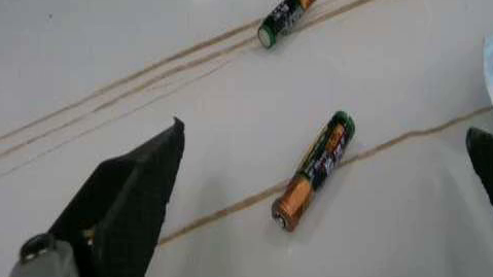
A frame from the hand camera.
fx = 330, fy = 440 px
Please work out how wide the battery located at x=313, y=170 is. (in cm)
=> About 1.1 centimeters
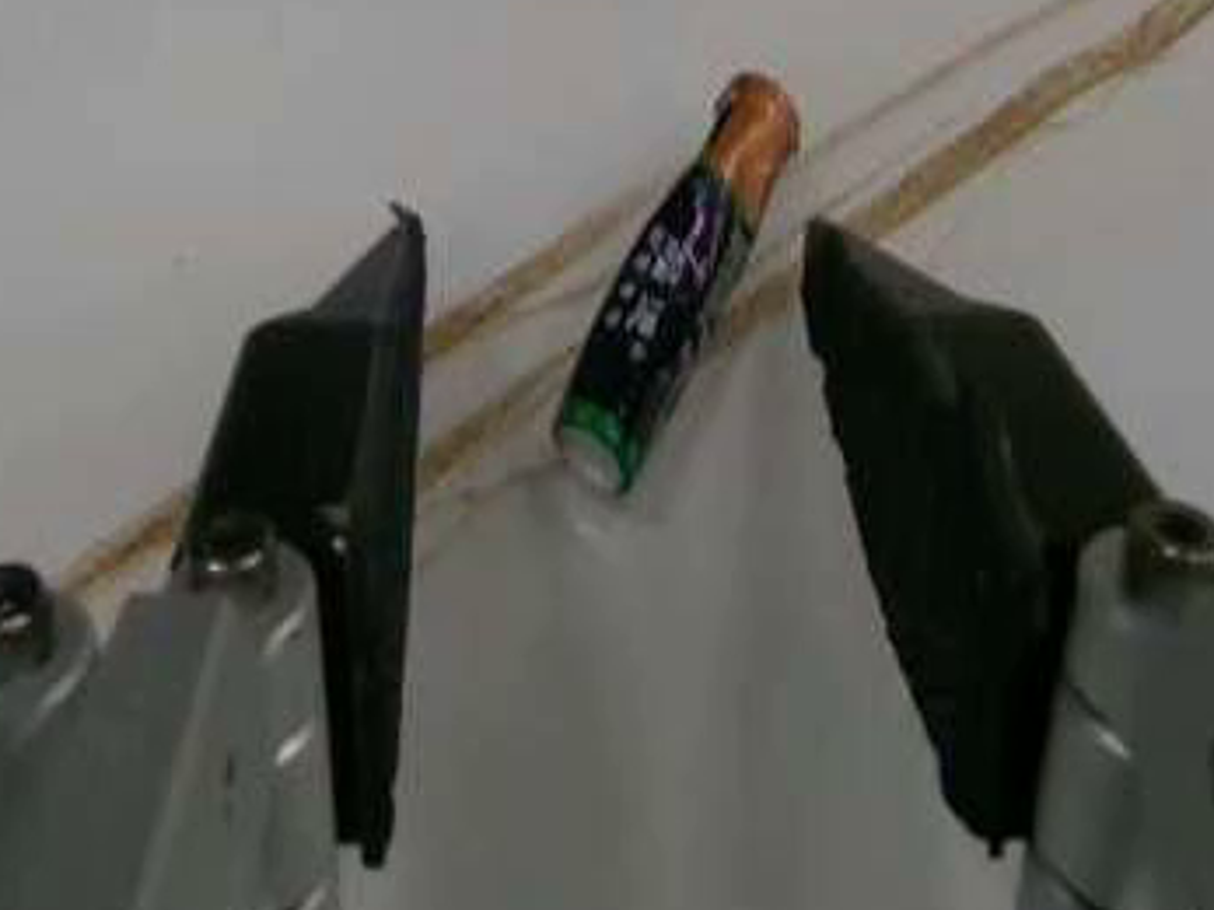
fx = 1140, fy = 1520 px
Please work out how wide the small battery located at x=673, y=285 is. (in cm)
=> About 1.3 centimeters
